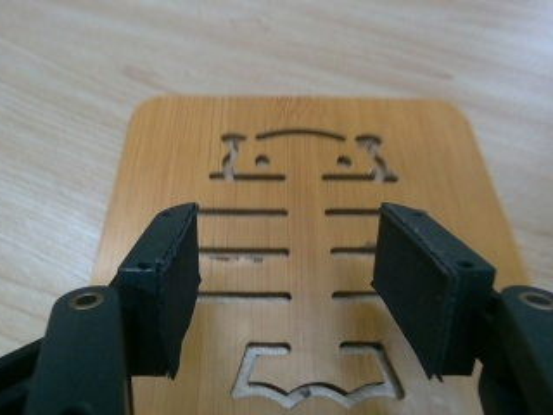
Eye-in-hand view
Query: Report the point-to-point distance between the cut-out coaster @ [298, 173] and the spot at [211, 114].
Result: roughly 4.7 cm
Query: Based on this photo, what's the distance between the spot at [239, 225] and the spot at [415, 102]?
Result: roughly 9.8 cm
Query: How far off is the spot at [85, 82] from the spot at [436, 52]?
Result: roughly 16.8 cm
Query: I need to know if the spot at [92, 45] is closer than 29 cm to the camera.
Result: yes
